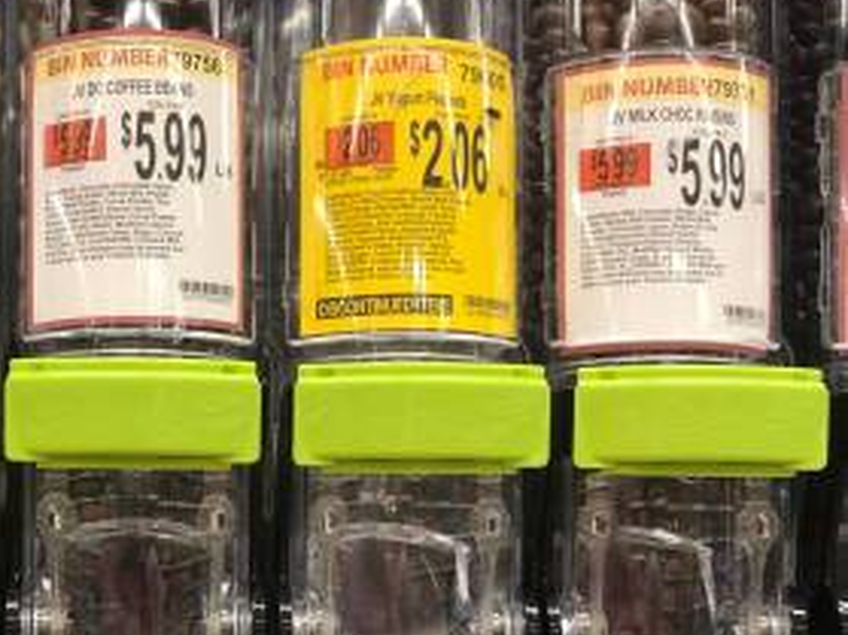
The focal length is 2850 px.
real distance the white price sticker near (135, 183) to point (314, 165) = 0.3 ft.
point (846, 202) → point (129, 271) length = 1.1 ft.
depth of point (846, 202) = 4.2 ft.
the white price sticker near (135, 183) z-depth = 4.0 ft.
